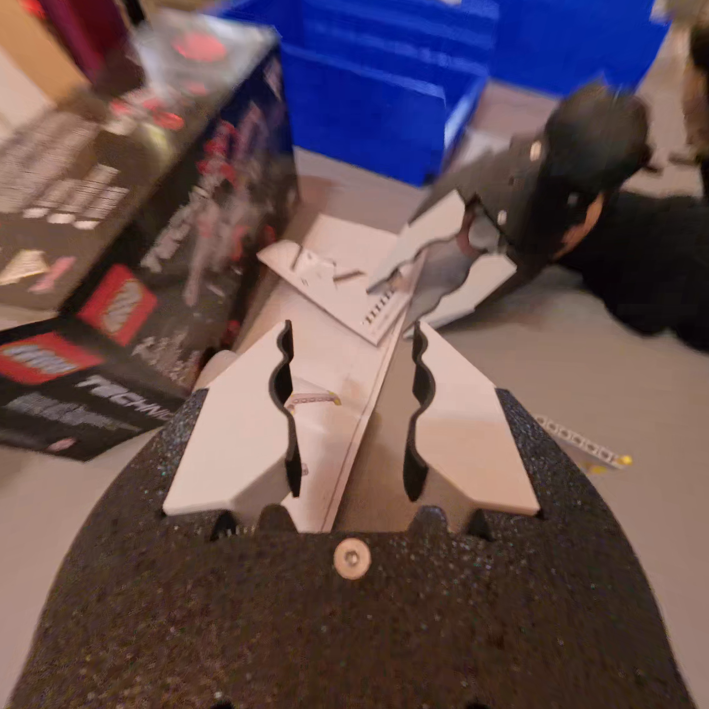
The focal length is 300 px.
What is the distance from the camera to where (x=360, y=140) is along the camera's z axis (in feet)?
1.126

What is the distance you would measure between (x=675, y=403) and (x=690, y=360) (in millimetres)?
53

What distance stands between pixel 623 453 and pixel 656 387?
7.7 cm

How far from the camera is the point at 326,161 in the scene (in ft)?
1.248

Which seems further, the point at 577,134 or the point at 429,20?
the point at 429,20

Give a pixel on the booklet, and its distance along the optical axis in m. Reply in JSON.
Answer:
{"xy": [341, 368], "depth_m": 0.257}

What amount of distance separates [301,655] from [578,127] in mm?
189

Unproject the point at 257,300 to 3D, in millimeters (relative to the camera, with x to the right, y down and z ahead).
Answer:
(-93, -52, 285)

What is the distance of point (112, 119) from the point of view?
6.60 inches

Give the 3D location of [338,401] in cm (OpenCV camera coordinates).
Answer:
(-1.1, 3.3, 21.1)

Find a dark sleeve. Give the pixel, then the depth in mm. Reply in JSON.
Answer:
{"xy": [652, 268], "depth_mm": 246}

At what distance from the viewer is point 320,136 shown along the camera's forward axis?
0.361m

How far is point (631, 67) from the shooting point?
42.0 centimetres

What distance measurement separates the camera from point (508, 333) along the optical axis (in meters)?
0.280

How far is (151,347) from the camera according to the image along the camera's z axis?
0.168 meters

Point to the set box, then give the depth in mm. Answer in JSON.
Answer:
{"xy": [126, 237], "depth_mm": 138}

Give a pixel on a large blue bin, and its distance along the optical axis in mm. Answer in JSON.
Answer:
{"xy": [376, 96], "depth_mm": 293}

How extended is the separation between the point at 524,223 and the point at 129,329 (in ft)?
0.822

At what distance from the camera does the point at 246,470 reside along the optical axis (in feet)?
0.223

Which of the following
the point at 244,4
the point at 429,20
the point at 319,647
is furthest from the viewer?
the point at 429,20

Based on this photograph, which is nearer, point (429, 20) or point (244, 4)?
point (244, 4)
